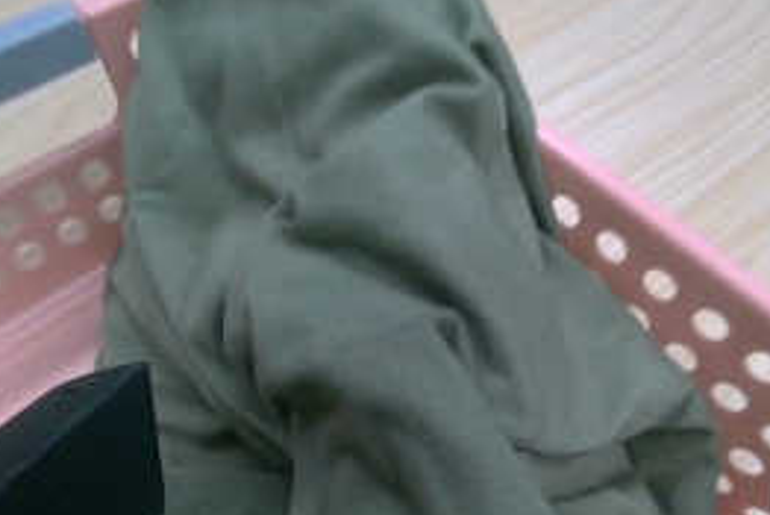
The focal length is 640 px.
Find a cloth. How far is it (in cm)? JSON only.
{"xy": [404, 401], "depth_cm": 10.4}
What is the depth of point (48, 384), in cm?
21.0
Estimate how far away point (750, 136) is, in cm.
28.4
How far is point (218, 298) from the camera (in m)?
0.145
